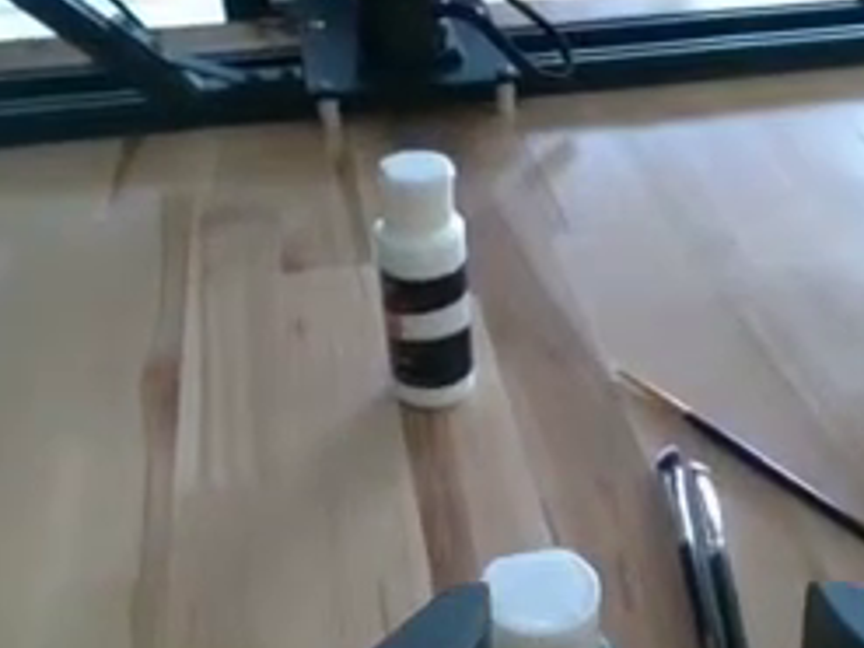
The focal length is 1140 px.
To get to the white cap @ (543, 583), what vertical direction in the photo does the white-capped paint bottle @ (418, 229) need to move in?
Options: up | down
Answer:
down
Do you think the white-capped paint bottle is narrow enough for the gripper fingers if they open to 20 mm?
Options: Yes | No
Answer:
No
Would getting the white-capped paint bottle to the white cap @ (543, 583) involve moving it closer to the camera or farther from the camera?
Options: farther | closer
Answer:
closer
